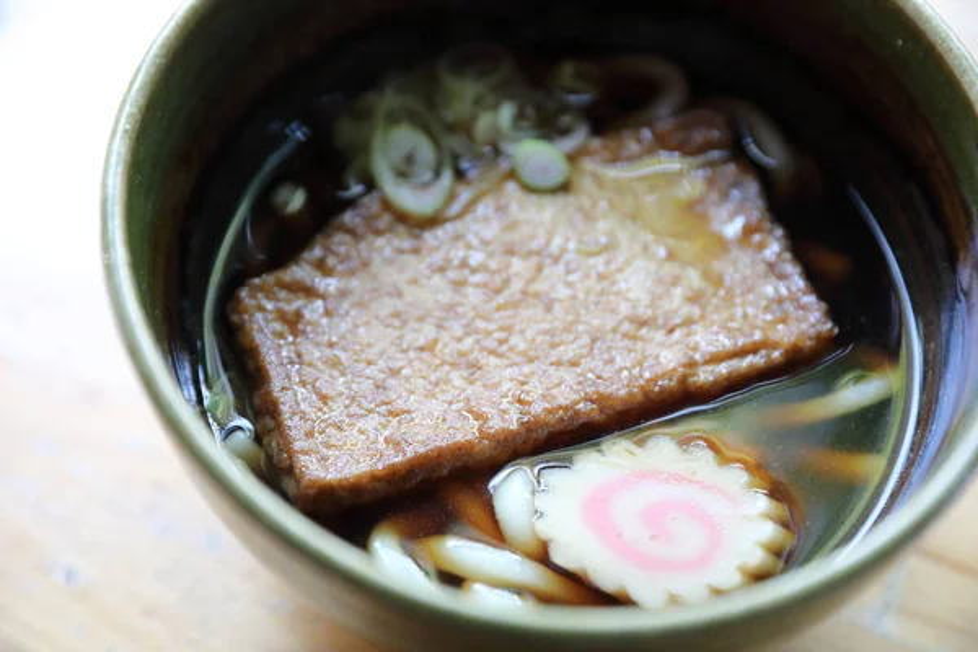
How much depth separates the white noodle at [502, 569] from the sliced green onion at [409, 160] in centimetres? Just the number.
4.0
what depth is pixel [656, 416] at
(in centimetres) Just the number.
25.8
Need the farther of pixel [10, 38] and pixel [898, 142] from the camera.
pixel [10, 38]
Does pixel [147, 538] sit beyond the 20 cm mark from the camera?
yes
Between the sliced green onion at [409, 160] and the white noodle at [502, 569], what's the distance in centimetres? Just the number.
8.0
